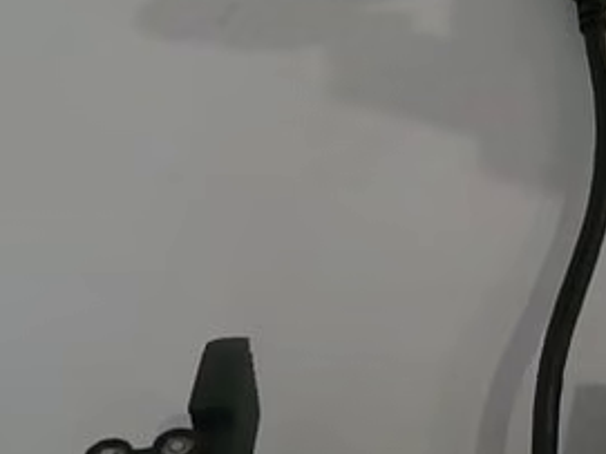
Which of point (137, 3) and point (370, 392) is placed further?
point (137, 3)

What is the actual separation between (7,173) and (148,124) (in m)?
0.04

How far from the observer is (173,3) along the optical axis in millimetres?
246

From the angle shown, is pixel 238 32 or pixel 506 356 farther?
pixel 238 32

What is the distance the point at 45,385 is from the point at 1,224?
0.04m

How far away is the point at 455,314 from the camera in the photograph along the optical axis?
18.8 cm

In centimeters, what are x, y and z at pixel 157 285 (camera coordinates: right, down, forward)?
(-3.3, 1.4, 20.9)

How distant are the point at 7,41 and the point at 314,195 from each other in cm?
10.1

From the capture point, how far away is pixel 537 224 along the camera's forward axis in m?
0.19

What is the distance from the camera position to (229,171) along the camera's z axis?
218mm

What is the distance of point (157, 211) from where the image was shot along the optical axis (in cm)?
21.8

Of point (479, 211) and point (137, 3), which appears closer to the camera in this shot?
point (479, 211)

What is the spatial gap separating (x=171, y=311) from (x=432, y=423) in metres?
0.07

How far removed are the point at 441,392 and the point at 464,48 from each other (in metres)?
0.09

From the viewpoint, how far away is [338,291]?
0.20m

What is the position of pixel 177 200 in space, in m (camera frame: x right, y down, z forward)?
(-0.029, -0.006, 0.218)

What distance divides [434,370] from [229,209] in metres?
0.06

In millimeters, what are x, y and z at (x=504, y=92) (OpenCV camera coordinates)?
(48, -32, 210)

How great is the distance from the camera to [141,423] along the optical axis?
7.72 inches

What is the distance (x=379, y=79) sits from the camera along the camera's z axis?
221 millimetres

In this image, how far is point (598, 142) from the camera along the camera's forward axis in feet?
0.63
